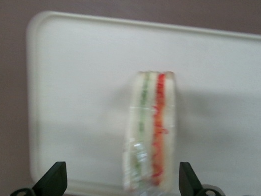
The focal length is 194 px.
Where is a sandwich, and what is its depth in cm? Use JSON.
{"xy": [149, 130], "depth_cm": 20.3}
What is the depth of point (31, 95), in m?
0.29
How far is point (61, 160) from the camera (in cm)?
30.7
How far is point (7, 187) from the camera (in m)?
0.33
